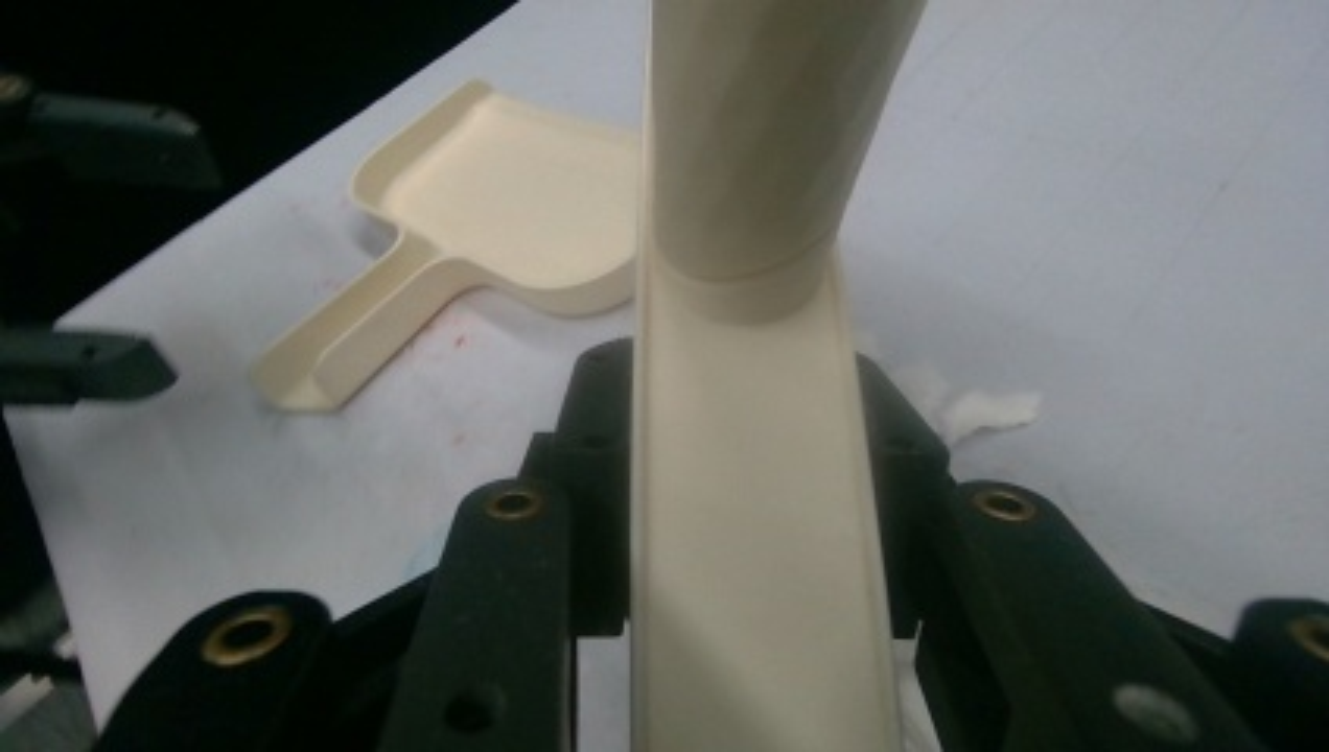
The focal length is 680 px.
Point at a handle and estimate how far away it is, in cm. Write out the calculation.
Pixel: (315, 368)
Edge pixels: (275, 403), (441, 256)
Size in pixels = sqrt((441 - 275)^2 + (403 - 256)^2) = 222 px
Actual size: about 8.4 cm
Depth = focal length * actual size / size in pixels = 680 * 8.4 / 222 = 25.7 cm
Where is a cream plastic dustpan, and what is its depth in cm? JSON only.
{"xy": [499, 183], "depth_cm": 31.4}
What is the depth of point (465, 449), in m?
0.224
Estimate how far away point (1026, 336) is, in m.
0.195
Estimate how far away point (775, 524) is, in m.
0.076
